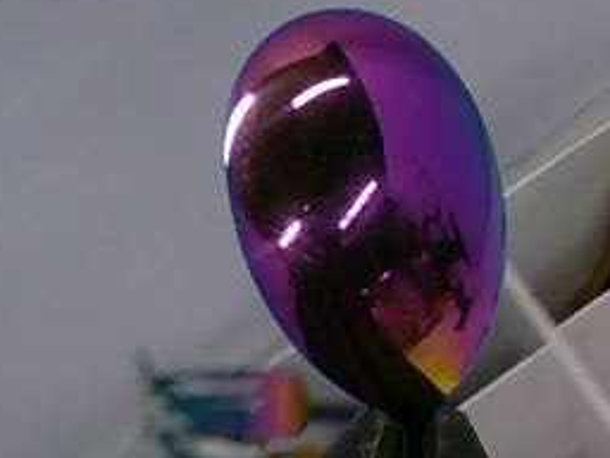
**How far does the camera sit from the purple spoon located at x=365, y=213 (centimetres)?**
Around 11.9 cm

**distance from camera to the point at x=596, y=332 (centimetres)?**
Around 33.6 cm

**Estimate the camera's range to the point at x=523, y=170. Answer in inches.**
Around 20.5 in

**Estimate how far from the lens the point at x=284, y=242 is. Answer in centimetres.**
Around 12.0 cm

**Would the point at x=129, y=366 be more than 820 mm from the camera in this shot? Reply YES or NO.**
NO

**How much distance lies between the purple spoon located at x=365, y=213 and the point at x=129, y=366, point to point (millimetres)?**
Around 365 mm

